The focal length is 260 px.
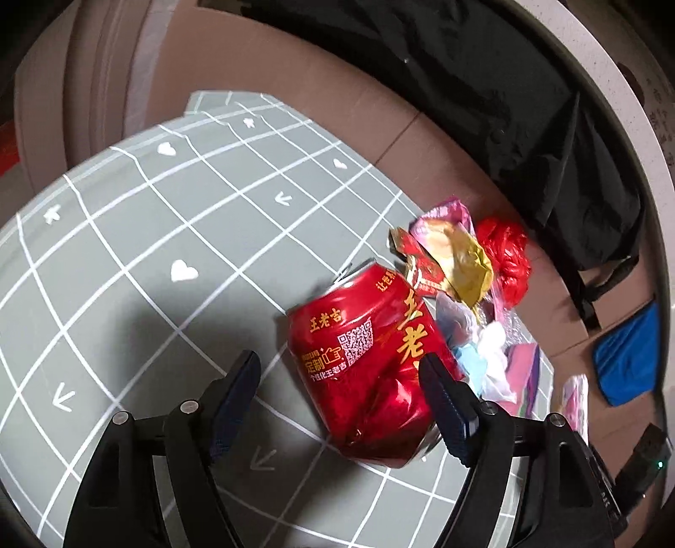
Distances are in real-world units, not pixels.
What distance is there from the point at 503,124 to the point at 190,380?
321 millimetres

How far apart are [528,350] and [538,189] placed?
160mm

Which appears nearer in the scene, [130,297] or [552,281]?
[130,297]

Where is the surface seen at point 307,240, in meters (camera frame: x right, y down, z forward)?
(-0.022, -0.031, 0.179)

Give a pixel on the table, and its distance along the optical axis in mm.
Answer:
(126, 261), 103 mm

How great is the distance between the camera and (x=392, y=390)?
10.2cm

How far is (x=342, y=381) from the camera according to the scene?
11.0 centimetres

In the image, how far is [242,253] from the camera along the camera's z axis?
0.146 metres

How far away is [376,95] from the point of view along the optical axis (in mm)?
234

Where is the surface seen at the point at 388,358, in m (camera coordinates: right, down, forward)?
(0.023, 0.033, 0.113)

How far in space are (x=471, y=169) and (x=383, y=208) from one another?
0.119 m

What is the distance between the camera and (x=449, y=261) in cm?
22.7

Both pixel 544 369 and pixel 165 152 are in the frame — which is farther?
pixel 544 369

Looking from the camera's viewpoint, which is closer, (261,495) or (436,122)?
(261,495)

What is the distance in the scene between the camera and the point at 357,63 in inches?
8.41

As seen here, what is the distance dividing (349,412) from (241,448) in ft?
0.175

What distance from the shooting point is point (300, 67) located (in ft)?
0.777

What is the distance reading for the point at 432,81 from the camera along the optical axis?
19.0cm
